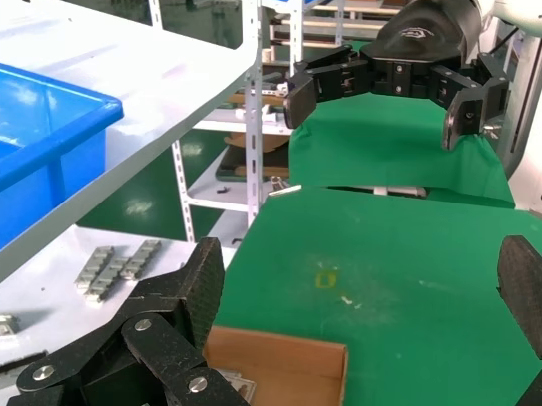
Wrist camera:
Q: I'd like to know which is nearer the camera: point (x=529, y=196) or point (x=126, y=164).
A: point (x=126, y=164)
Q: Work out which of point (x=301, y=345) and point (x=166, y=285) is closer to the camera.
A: point (x=166, y=285)
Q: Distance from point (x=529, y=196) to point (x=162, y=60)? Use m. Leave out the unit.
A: 1.815
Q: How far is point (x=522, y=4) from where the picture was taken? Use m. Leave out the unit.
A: 0.493
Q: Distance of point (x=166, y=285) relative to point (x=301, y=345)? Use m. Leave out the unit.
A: 0.414
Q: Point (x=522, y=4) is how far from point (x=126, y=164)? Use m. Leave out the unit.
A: 0.484
